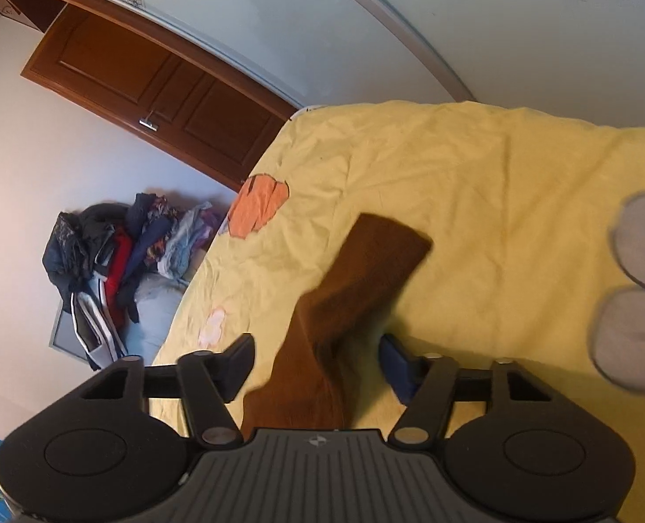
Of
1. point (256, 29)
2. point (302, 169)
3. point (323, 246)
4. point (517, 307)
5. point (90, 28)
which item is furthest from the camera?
point (90, 28)

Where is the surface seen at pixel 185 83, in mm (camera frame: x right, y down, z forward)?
(-980, -1285, 1960)

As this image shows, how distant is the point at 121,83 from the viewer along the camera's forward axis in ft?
5.731

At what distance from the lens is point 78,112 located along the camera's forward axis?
168.9 cm

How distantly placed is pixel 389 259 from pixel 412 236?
19mm

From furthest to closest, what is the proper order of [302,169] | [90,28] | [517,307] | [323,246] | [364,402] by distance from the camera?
[90,28], [302,169], [323,246], [364,402], [517,307]

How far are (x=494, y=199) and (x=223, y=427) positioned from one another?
157mm

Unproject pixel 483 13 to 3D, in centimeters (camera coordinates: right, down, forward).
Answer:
(22.9, -35.2, 32.2)

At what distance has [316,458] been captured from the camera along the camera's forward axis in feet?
0.166

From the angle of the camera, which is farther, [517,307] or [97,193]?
[97,193]

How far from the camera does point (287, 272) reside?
28.5 centimetres

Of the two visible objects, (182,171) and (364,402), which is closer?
(364,402)

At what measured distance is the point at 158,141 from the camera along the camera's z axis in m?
2.009

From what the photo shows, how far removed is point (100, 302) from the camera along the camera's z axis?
1.608 meters

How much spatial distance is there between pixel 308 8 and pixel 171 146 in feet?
6.170

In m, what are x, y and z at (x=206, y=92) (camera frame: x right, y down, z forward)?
(-0.839, -1.234, 2.045)

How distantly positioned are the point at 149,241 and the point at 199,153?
766 mm

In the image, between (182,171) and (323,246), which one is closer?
(323,246)

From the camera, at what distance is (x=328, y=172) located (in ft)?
0.966

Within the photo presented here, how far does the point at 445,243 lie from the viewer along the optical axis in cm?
16.7

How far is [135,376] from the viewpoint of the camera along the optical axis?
74mm

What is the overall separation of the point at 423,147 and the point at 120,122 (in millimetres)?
2396

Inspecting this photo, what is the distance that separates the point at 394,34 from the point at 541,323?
0.557 metres
